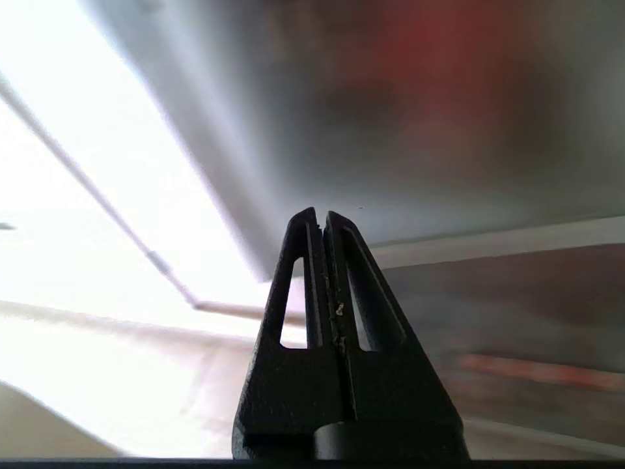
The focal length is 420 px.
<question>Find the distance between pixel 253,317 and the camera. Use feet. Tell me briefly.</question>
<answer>Looks like 4.5 ft.</answer>
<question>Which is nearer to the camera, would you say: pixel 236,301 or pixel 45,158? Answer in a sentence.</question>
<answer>Pixel 45,158 is nearer.</answer>
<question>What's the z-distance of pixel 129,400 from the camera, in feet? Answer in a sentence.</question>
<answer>Pixel 129,400 sits about 5.0 ft away.</answer>
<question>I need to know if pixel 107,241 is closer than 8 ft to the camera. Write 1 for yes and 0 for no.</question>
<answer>1</answer>
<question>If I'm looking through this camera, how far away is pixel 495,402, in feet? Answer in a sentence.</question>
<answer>The depth is 2.9 ft.</answer>
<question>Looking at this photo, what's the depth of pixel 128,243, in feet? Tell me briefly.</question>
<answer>Approximately 4.0 ft.</answer>
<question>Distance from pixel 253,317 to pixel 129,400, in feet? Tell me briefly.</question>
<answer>Roughly 2.0 ft in a straight line.</answer>
